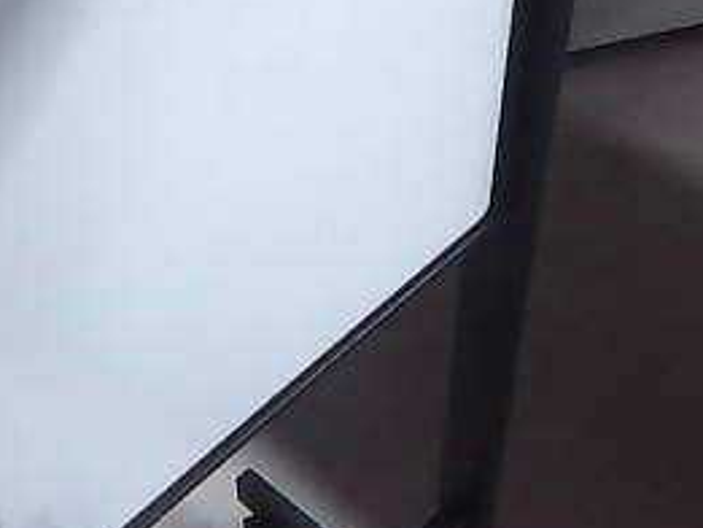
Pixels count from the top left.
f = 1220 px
The distance between the camera and the point at (44, 208) comes out to 0.42 metres.
From the lens, the point at (329, 483) is about 1.39 metres away.
The point at (696, 383) lies at a distance from the point at (44, 208) of about 1.20 metres.
The point at (610, 203) appears at a camera distance of 1.71 metres.
Of the two, the point at (426, 316) and the point at (386, 95), the farther is the point at (426, 316).
In camera coordinates, the point at (696, 383) has a depth of 1.50 metres.
From the viewpoint of this photo, the point at (650, 491) is 1.40 metres away.
The Euclidean distance from the point at (386, 95) to the point at (329, 483) measures 0.88 metres.
